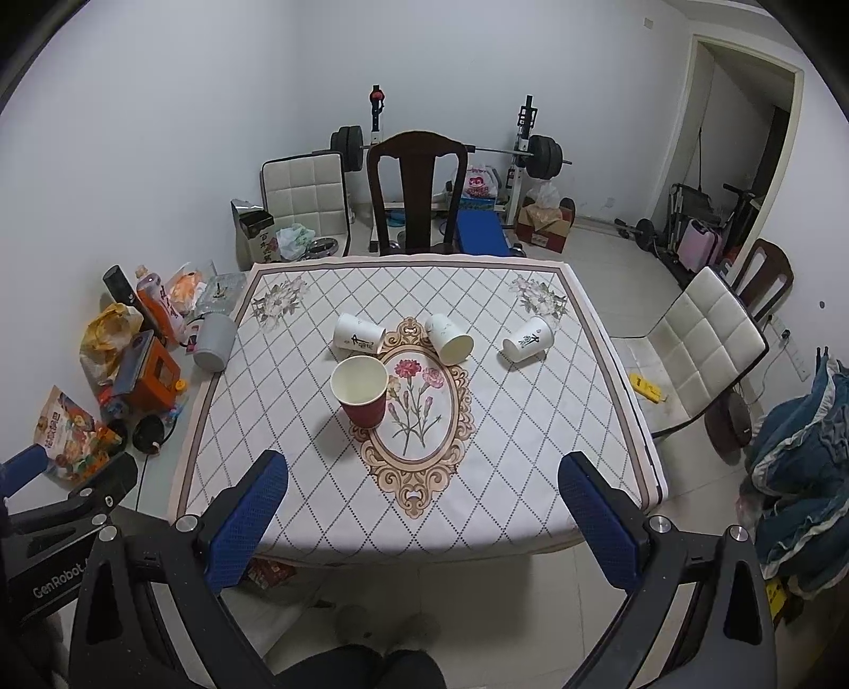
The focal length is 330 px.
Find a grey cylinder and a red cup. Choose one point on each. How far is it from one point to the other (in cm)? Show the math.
Grey cylinder: pixel (216, 336), depth ≈ 58.8 cm
Red cup: pixel (361, 379), depth ≈ 49.7 cm
Difference in the image plane ≈ 34.6 cm
Depth difference = 58.8 - 49.7 = 9.1 cm
Distance = sqrt(difference in the image plane^2 + depth difference^2) = sqrt(34.6^2 + 9.1^2) = 35.8 cm
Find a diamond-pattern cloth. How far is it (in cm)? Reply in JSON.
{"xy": [537, 410], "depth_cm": 58.0}
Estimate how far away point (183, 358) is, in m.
0.64
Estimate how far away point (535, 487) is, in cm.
48.9
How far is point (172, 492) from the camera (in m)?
0.44
